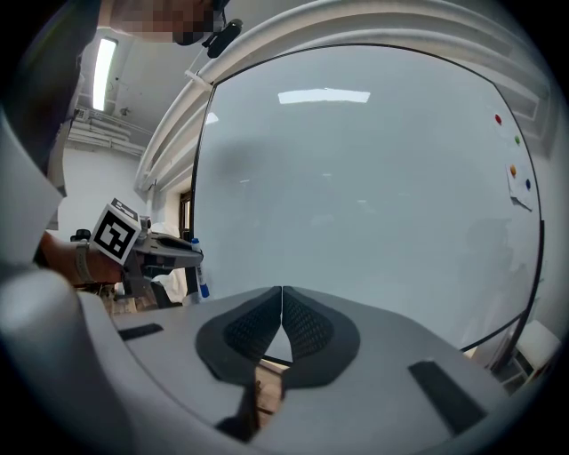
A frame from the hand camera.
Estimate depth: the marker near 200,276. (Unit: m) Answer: Around 0.244 metres.
